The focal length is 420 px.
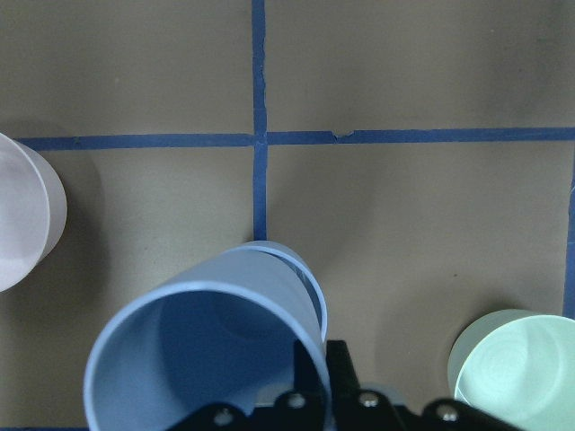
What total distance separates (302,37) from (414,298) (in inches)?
8.56

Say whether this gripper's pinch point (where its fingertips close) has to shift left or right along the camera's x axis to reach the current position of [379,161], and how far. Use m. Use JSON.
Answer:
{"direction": "right", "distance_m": 0.057}

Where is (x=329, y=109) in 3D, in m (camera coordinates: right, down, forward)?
(0.030, -0.079, 0.313)

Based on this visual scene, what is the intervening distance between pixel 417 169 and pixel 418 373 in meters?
0.166

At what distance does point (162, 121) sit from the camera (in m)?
0.314

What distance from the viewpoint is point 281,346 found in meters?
0.227

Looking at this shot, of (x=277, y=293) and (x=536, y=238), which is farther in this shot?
(x=536, y=238)

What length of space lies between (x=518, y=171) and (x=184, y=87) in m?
0.260

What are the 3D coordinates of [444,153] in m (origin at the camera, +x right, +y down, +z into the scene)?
(0.117, -0.047, 0.316)

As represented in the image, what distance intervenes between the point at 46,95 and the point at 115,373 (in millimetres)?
248

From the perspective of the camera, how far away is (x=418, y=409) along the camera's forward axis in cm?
34.3

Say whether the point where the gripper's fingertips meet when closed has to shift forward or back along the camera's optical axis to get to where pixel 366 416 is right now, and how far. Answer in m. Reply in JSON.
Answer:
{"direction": "back", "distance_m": 0.054}

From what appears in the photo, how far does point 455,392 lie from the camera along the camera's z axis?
296mm

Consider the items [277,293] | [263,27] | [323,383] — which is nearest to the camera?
[323,383]

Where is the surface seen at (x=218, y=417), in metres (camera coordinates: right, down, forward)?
(-0.018, 0.050, 0.104)

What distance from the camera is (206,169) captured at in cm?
31.9

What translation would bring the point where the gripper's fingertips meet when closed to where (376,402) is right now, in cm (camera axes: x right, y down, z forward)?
(1.2, -0.8, -4.9)

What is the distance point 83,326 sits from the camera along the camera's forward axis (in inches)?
13.18

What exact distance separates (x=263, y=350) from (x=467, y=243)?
0.619 ft

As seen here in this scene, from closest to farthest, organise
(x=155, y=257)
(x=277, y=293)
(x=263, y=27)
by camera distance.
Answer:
1. (x=277, y=293)
2. (x=263, y=27)
3. (x=155, y=257)

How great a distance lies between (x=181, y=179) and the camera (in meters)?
0.319

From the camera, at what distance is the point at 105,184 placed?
0.320 m

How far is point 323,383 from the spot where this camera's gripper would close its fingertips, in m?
0.037

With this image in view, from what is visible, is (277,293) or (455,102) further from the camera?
(455,102)

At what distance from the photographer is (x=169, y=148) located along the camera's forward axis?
31.6cm

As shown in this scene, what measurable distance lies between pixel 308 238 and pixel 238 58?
14.4cm

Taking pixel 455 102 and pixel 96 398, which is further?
pixel 455 102
